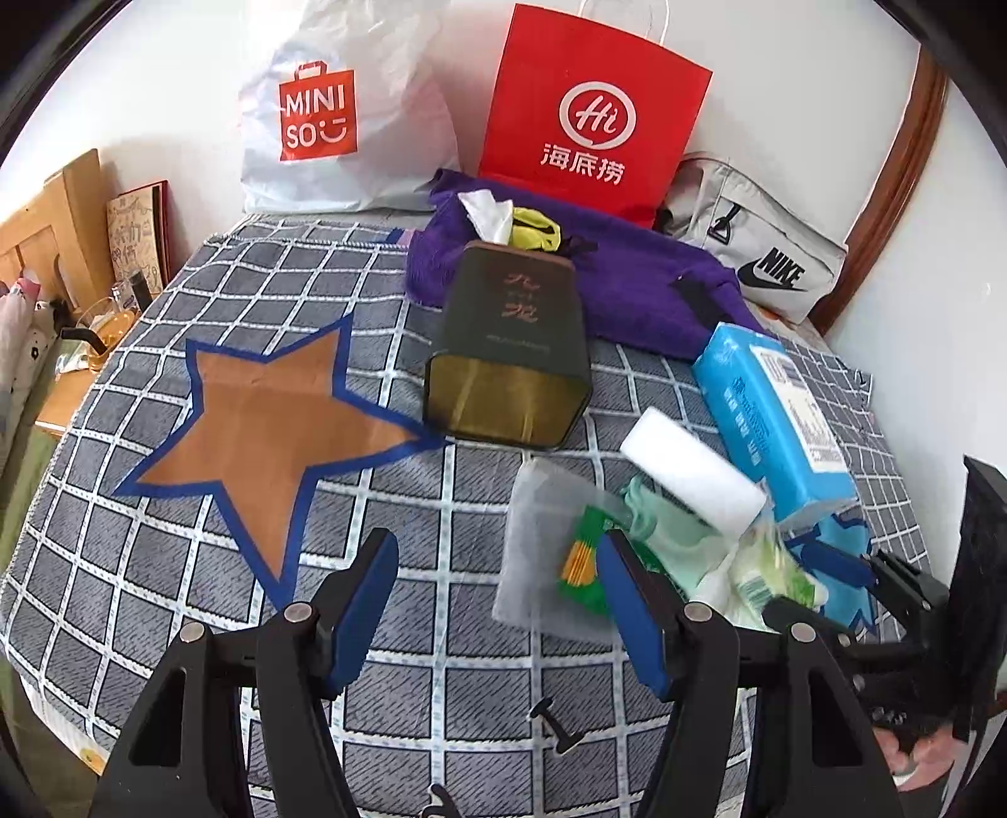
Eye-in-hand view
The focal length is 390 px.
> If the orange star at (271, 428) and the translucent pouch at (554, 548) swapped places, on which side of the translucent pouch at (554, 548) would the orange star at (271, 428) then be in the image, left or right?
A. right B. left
A
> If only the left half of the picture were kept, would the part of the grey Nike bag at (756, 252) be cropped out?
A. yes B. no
A
